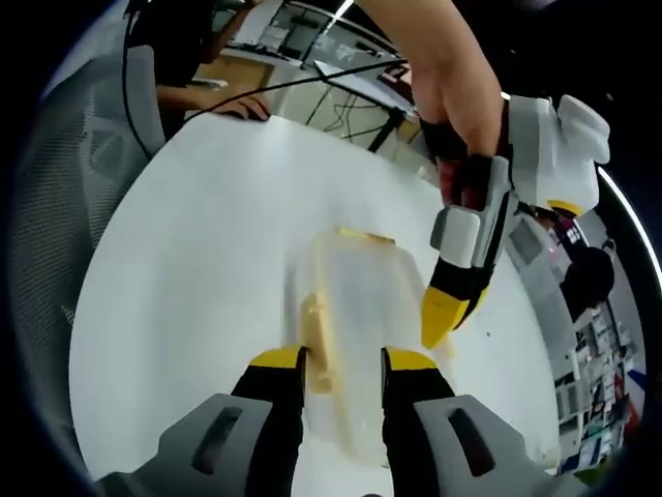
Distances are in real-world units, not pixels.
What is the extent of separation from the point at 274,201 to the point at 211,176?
9.4cm

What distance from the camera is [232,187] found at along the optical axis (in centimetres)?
24.2

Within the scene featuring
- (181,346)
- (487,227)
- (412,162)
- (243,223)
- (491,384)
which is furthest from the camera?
(412,162)

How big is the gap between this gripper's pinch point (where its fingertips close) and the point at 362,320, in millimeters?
98

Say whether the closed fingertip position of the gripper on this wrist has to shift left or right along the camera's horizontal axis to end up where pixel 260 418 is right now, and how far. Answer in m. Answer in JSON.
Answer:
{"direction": "left", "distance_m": 0.035}

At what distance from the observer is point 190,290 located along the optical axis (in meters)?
0.154

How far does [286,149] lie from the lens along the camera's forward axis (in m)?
0.355

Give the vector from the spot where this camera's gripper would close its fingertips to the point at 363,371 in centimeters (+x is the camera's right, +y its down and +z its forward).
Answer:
(1.1, 5.9, 6.0)

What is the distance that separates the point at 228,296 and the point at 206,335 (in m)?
0.041

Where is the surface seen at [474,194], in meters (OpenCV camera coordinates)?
(0.076, -0.033, 0.105)

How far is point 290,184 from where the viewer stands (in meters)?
0.298

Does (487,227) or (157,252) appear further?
(157,252)

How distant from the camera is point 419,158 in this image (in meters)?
3.974

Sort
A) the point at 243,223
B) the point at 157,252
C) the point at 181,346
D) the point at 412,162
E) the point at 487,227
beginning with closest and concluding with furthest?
the point at 487,227 < the point at 181,346 < the point at 157,252 < the point at 243,223 < the point at 412,162

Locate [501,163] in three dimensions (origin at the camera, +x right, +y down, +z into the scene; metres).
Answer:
(0.087, -0.048, 0.088)

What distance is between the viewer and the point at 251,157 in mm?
295

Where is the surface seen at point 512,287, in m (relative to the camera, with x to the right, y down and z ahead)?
(0.590, 0.121, 0.571)

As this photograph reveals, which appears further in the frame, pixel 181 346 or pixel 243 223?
pixel 243 223

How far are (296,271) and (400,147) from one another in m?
4.303

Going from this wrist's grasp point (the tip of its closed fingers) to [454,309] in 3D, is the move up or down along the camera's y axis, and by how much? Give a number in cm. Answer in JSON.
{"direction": "up", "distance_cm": 2.1}

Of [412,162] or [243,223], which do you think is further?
[412,162]

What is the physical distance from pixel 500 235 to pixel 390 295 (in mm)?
157

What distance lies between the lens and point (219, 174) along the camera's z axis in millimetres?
245

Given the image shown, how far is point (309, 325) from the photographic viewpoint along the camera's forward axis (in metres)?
0.127

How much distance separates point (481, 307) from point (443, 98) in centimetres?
40.7

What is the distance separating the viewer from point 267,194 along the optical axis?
26.6 centimetres

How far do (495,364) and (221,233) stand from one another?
0.481 meters
